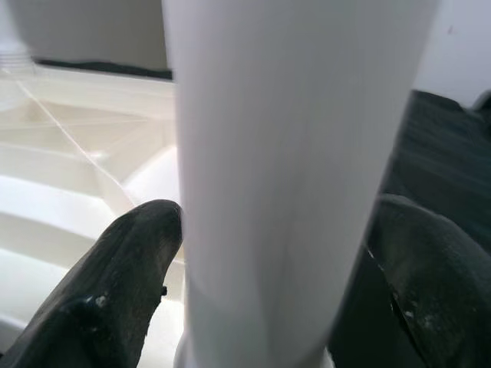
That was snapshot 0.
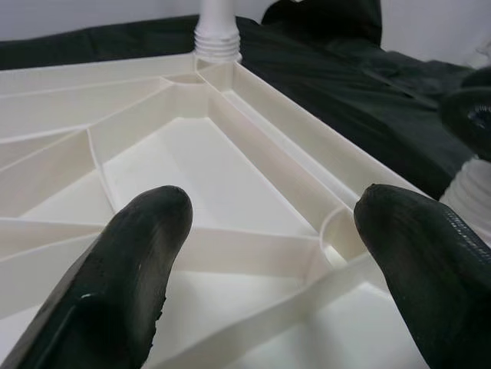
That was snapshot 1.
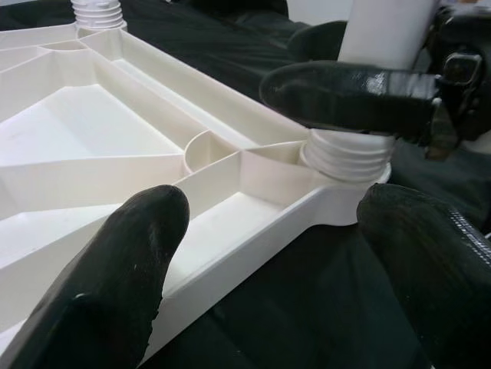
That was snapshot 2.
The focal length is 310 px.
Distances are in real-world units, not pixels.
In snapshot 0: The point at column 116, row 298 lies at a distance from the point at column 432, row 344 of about seven centimetres.
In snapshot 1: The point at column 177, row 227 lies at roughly nine centimetres from the camera.
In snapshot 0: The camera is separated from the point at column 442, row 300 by six centimetres.
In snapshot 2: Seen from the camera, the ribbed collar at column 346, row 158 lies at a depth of fourteen centimetres.
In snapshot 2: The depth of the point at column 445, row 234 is six centimetres.
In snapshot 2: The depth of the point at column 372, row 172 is fifteen centimetres.
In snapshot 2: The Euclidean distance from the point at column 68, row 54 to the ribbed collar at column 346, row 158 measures twenty-three centimetres.
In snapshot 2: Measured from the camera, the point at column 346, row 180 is fifteen centimetres away.
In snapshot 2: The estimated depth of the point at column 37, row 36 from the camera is twenty-seven centimetres.
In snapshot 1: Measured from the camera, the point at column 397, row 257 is eight centimetres away.
